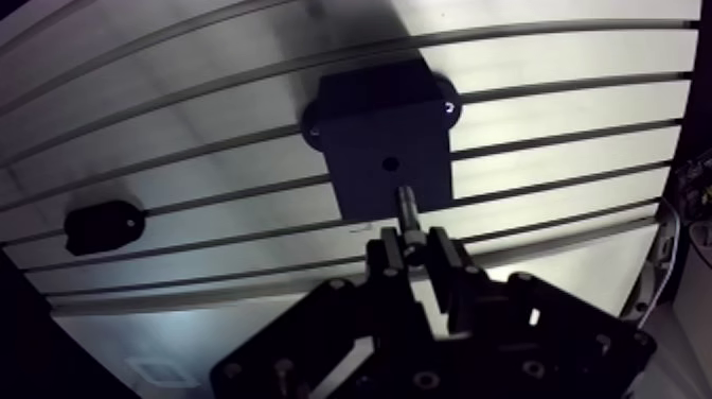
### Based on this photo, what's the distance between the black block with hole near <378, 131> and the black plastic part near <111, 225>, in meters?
0.275

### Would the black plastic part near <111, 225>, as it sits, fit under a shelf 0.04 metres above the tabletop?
Yes.

